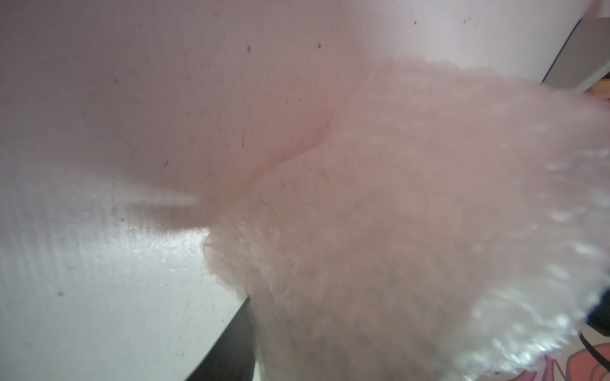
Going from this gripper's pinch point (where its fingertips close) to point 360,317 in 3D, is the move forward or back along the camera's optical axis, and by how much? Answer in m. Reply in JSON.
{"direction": "back", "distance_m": 0.022}

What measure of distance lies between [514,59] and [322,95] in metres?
0.215

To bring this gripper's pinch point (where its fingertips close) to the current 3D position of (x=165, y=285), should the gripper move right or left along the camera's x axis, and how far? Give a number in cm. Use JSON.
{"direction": "left", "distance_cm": 7.2}

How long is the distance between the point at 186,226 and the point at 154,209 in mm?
15

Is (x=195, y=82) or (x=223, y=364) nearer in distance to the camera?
(x=223, y=364)

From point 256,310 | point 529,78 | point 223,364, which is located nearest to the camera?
point 223,364

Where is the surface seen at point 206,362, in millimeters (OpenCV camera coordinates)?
(-28, 46, 60)

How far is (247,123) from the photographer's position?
0.323 ft

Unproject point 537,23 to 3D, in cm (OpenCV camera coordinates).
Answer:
(21.3, -14.1, 19.5)

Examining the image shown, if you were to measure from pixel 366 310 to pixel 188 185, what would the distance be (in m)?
0.089

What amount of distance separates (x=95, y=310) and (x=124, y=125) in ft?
0.270

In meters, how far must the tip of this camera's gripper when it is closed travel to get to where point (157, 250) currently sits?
0.074

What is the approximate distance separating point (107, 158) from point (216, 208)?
0.148ft

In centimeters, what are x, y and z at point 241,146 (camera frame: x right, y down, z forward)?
(-3.0, -1.8, 10.1)

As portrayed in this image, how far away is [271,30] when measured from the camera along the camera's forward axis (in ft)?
0.293

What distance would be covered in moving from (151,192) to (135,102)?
0.034 meters

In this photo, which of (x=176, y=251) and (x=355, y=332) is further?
(x=176, y=251)

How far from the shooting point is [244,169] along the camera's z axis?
0.349ft

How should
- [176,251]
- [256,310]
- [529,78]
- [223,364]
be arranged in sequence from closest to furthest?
[223,364] → [256,310] → [176,251] → [529,78]

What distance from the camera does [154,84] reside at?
78 millimetres

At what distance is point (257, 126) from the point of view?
0.332 ft

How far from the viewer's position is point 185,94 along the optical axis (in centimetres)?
8.3

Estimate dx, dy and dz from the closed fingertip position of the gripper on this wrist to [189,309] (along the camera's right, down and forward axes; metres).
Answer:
(-0.066, 0.015, 0.027)

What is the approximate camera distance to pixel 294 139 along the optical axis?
0.370 feet

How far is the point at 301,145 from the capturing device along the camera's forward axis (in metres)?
0.116

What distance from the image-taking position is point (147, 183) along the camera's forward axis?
89mm

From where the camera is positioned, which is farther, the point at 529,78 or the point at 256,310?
the point at 529,78
